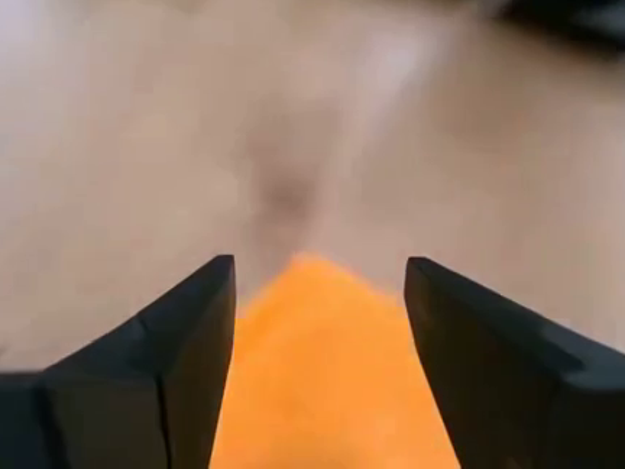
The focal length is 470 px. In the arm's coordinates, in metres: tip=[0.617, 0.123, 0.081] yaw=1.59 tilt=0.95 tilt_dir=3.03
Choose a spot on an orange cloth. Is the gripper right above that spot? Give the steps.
Orange cloth: pixel (329, 408)
Spot straight below the gripper: (264, 370)
Error right in the image ≈ 0.023 m
Error up in the image ≈ -0.012 m
Image right, in the arm's axes = (cos(yaw), sin(yaw)) = (cos(1.59), sin(1.59)) = (-0.019, 1.000)
Image up, in the arm's axes = (-sin(yaw), cos(yaw)) = (-1.000, -0.019)
Move = error right · image right + error up · image up = 0.023 · (-0.019, 1.000) + (-0.012) · (-1.000, -0.019) = (0.012, 0.023) m
Target = tip + move = (0.617, 0.123) + (0.012, 0.023) = (0.629, 0.146) m
Length of the move = √(0.012² + 0.023²) = 0.026 m
Lined up (within 0.02 m)? 0.026 ≥ 0.02, so no
